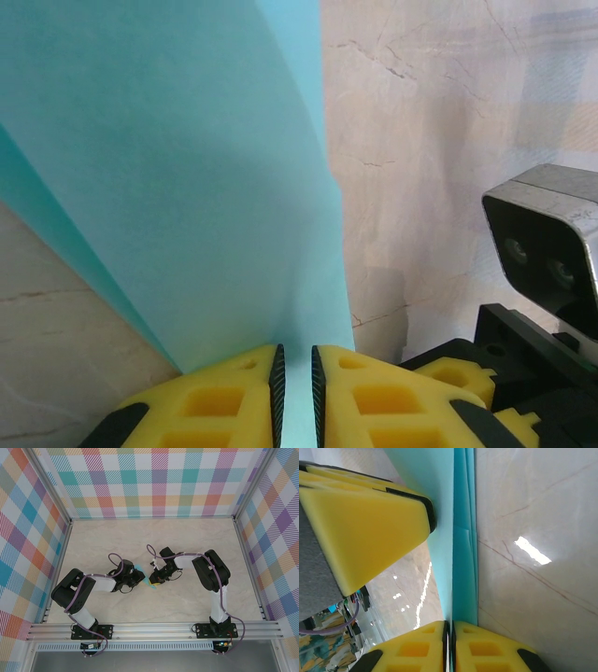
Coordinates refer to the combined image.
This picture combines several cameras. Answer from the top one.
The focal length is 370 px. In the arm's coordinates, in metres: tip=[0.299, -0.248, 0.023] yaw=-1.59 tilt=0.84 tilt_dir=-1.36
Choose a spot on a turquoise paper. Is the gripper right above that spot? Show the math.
Turquoise paper: at (186, 186)
Spot straight below the gripper: (282, 356)
Gap right in the image ≈ -0.023 m
Gap up in the image ≈ 0.049 m
Image right, in the arm's axes = (cos(yaw), sin(yaw)) = (cos(-1.59), sin(-1.59)) = (-0.019, -1.000)
Image up, in the arm's axes = (-sin(yaw), cos(yaw)) = (1.000, -0.019)
Move = gap right * image right + gap up * image up = -0.023 * (-0.019, -1.000) + 0.049 * (1.000, -0.019) = (0.049, 0.022) m
Goal = tip + move = (0.299, -0.248) + (0.049, 0.022) = (0.348, -0.226) m
Length of the move = sqrt(0.049^2 + 0.022^2) = 0.054 m
Lined up (within 0.02 m)? 0.054 >= 0.02, so no
